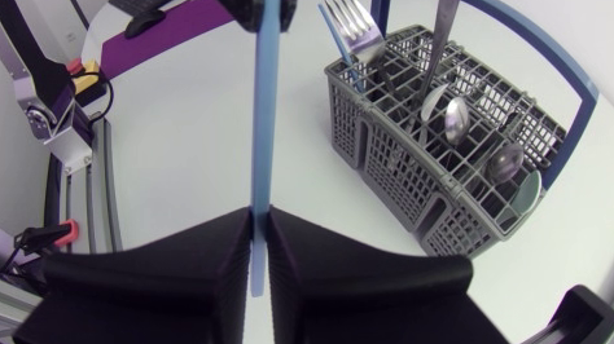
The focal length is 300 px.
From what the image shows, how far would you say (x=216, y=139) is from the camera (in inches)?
15.29

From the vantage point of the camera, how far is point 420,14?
529 mm

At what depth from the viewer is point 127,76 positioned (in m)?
0.507

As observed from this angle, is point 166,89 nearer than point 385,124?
No

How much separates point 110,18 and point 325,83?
2.752ft

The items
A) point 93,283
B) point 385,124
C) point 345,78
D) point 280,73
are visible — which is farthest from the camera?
point 280,73

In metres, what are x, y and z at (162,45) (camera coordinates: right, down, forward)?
(-0.316, -0.277, 0.551)

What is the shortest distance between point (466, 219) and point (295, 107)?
0.281 meters

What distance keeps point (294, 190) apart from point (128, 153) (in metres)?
0.265

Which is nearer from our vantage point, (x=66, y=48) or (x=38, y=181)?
(x=38, y=181)

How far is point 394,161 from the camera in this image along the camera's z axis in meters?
0.253

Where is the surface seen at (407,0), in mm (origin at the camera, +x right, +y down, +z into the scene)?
(246, -381, 567)

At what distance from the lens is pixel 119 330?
0.034 meters

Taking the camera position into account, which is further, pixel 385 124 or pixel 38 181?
pixel 38 181

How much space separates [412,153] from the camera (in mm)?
213

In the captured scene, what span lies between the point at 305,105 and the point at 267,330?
0.294m

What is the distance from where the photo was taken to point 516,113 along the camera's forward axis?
22.5 cm

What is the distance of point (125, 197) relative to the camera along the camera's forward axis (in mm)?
347

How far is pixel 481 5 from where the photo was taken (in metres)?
0.150

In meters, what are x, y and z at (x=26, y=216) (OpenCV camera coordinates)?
(-1.546, 0.325, 1.085)

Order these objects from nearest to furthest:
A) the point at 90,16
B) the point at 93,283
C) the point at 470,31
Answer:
the point at 93,283
the point at 470,31
the point at 90,16

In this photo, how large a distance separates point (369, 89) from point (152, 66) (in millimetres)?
473

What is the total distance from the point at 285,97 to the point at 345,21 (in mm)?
241
